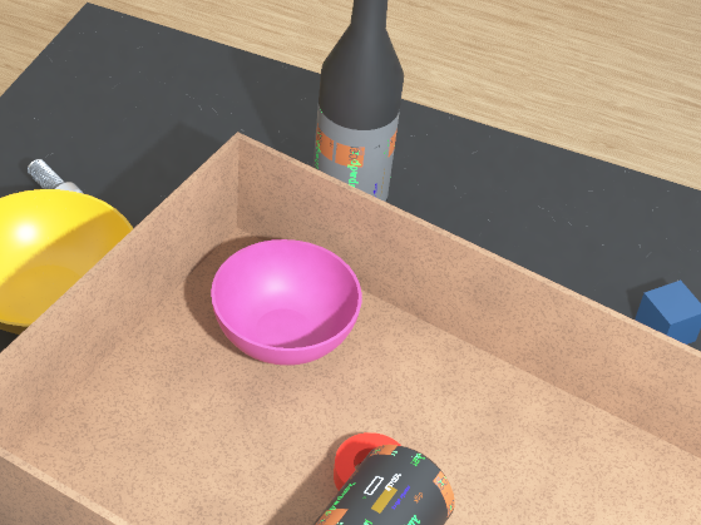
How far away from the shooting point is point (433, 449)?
3.905 ft

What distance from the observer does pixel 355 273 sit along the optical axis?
1304 millimetres

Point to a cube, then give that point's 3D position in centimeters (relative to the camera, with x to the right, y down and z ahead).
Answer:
[672,312], at (30.0, 4.7, 127.1)

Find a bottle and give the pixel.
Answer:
(361, 90)

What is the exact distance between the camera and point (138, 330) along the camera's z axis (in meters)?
1.26

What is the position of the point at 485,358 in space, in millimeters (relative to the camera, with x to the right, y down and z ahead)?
(125, 89, 1266)

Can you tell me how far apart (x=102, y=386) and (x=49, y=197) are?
20.4cm

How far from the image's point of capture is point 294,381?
1.23 m

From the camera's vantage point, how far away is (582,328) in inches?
46.67

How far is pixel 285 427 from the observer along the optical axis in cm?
119.3

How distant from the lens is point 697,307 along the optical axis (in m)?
1.28

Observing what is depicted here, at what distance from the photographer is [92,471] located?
3.762 ft

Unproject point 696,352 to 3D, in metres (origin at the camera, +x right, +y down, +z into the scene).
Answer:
(0.288, 0.075, 1.135)
